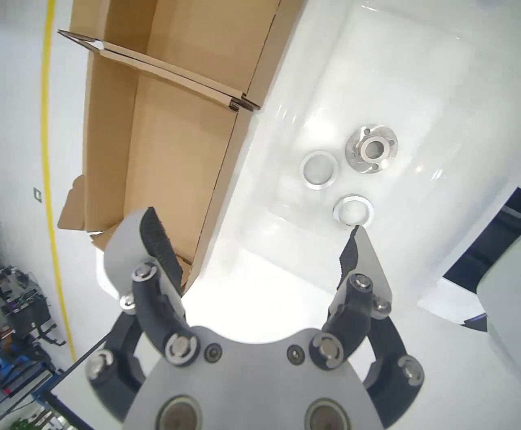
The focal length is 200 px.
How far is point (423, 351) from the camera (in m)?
0.314
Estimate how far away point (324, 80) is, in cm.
22.3
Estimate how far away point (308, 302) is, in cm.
32.8
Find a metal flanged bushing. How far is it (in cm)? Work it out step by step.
Position in the image: (371, 148)
Edge pixels: (345, 148), (397, 148)
Size in the image = 397 − 345 = 52 px
Real size ≈ 5.7 cm
Depth = focal length × real size / size in the image = 200 × 5.7 / 52 = 21.9 cm
